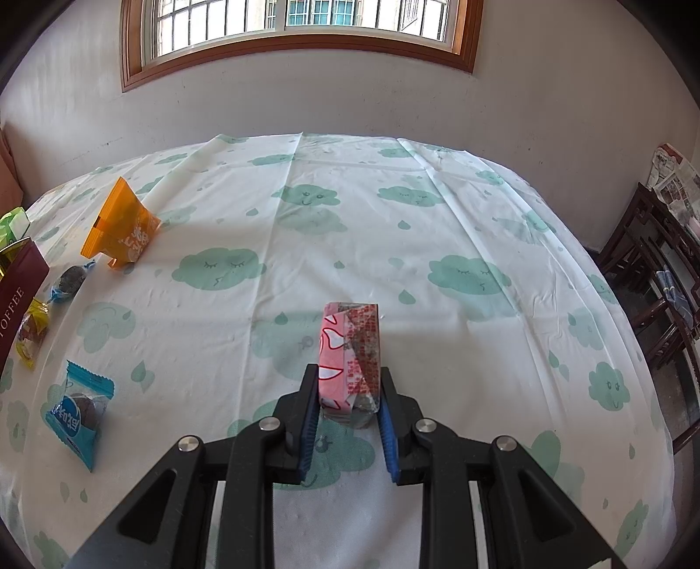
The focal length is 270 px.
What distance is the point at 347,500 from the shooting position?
9.2 centimetres

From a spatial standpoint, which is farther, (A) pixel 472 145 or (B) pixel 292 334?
(A) pixel 472 145

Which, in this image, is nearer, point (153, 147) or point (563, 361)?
point (563, 361)

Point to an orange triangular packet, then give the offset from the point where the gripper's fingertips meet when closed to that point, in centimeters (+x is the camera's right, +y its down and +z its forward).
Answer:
(123, 228), offset (-17.7, -9.6, 2.4)

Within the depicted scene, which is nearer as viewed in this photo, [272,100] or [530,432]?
[530,432]

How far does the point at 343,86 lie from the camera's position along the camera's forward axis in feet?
2.57

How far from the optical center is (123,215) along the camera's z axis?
0.15 metres

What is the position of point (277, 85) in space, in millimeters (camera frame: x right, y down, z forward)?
(-260, -841, 766)

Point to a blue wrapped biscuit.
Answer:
[81, 412]

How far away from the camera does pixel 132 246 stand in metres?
0.17

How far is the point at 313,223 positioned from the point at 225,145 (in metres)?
0.31

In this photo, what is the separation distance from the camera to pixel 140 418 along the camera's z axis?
0.10m

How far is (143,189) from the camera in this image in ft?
0.88

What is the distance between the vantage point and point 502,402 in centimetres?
12.4

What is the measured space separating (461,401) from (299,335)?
0.09 meters

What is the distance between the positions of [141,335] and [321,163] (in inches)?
11.07

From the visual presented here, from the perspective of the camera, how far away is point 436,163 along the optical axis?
13.67 inches

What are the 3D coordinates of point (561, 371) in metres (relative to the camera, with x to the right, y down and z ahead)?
(0.150, 0.048, 0.136)

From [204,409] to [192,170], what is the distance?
0.33 meters
